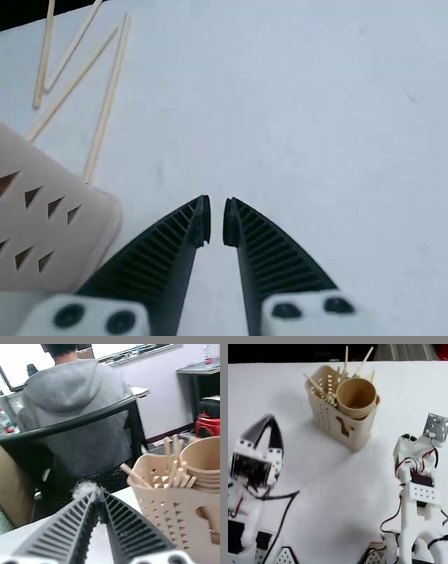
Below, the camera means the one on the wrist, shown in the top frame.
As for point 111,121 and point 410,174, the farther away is point 111,121.
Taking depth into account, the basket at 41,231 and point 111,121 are 13.2 centimetres apart.
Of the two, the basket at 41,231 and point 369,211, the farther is point 369,211.
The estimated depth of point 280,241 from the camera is 10.7 centimetres.
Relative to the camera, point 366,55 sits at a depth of 26.7 centimetres.
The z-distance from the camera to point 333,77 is 25.9 centimetres.
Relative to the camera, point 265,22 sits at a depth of 30.2 centimetres.
